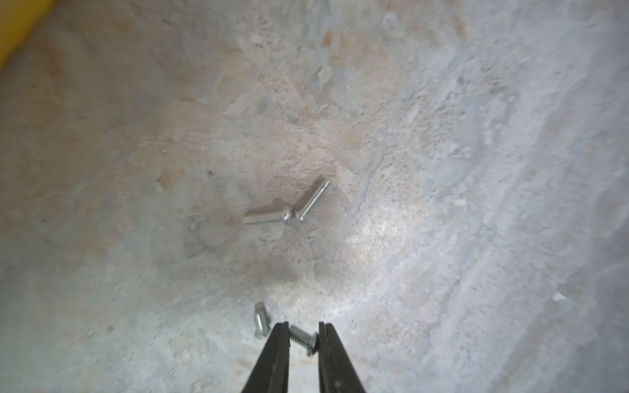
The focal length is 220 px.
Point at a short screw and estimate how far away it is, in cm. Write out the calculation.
Position in the image: (282, 215)
Edges: (244, 215), (293, 215)
Size in the image = 293 − 244 = 49 px
True size ≈ 2.2 cm
Distance from the camera = focal length × true size ÷ size in the image = 220 × 2.2 ÷ 49 = 9.9 cm
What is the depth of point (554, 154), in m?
0.097
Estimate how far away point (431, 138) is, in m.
0.094
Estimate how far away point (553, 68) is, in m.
0.089
